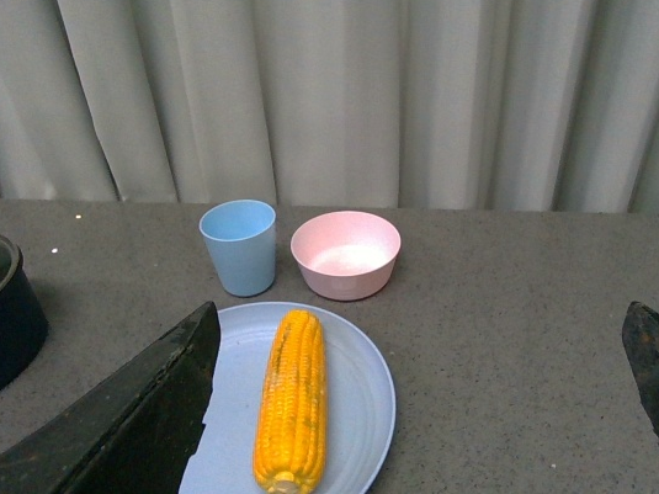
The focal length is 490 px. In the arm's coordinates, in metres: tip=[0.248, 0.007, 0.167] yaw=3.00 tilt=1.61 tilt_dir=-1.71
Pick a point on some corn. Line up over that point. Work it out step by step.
Corn: pixel (290, 453)
Spot straight below the gripper: below the picture
Error right in the picture: about -0.069 m
Error up in the picture: about 0.131 m
Picture right, in the arm's axes = (cos(yaw), sin(yaw)) = (cos(3.00), sin(3.00)) = (-0.990, 0.141)
Picture up, in the arm's axes = (-sin(yaw), cos(yaw)) = (-0.141, -0.990)
Move = error right * picture right + error up * picture up = -0.069 * (-0.990, 0.141) + 0.131 * (-0.141, -0.990) = (0.050, -0.139) m
New position = tip + move = (0.248, 0.007) + (0.050, -0.139) = (0.298, -0.132) m
Distance to move = sqrt(0.050^2 + (-0.139)^2) = 0.148 m
Already lined up (within 0.02 m)? 0.148 >= 0.02, so no
